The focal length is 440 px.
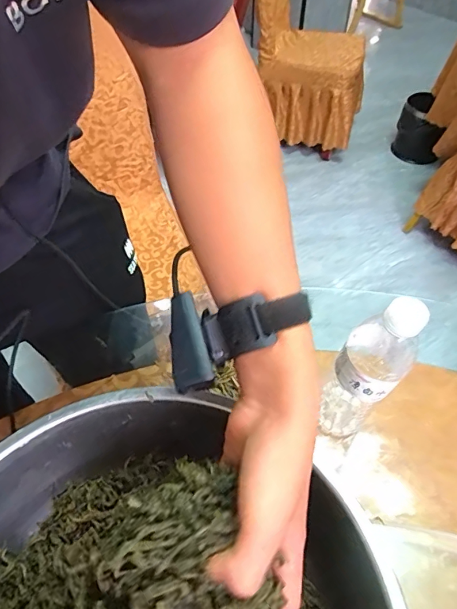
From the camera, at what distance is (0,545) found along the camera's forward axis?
374 mm

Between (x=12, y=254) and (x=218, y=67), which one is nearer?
(x=218, y=67)

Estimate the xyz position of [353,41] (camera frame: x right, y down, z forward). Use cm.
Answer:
(59.1, -124.5, 206.1)

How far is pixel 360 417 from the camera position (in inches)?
20.21

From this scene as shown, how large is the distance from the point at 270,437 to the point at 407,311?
0.164m

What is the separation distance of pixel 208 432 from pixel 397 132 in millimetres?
2320

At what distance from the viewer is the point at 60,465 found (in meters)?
0.390

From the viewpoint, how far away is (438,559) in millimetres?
413

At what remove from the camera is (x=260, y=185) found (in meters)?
0.287

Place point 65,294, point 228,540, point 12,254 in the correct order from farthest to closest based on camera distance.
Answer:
point 65,294, point 12,254, point 228,540

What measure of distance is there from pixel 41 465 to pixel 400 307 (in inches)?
13.07

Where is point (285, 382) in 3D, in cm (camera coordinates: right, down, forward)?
(3.6, 5.0, 27.6)

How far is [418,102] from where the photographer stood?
2.074 meters

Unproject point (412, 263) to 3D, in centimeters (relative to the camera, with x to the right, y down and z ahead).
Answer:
(75.6, -16.7, 178.8)

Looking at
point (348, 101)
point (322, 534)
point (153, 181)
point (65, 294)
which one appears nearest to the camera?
point (322, 534)

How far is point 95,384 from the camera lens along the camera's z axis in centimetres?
55.7

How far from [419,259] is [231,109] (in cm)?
170.2

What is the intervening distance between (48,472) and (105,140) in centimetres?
98.2

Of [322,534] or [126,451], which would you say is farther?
[126,451]

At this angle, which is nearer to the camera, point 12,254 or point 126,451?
point 126,451

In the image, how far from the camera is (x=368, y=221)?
1.910m

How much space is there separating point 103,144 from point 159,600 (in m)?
1.126

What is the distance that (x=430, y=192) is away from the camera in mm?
1743
